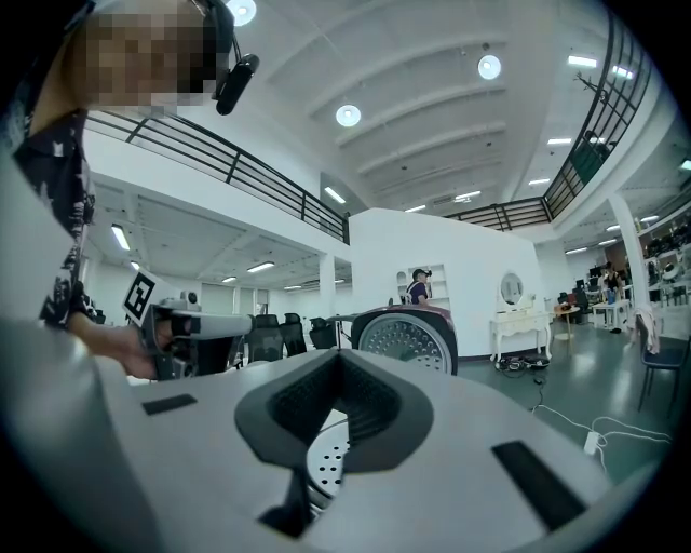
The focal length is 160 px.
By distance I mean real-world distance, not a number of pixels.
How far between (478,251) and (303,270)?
473.5 centimetres

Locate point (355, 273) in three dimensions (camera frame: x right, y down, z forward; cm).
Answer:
(28.8, 5.2, 403.8)

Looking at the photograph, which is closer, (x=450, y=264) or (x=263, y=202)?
(x=263, y=202)

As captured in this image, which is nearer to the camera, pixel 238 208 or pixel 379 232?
pixel 238 208

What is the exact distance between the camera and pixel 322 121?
12.517 feet

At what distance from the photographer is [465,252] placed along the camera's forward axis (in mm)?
2686

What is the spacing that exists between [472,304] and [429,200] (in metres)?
6.049

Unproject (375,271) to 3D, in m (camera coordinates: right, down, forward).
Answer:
(0.711, -0.002, 3.688)

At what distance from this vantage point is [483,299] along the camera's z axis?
2.414 metres

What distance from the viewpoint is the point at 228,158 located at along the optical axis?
1976 millimetres

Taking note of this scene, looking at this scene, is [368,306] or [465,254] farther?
[368,306]

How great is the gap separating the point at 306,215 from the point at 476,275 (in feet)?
11.913

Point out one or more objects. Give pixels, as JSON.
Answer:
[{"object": "tray", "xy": [323, 459]}]

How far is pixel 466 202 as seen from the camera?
6.337m

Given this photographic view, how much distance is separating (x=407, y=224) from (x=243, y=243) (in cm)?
352.5

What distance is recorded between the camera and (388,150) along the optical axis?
15.973ft

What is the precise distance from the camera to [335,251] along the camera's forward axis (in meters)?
3.723

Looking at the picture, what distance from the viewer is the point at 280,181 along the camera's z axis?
3.004m
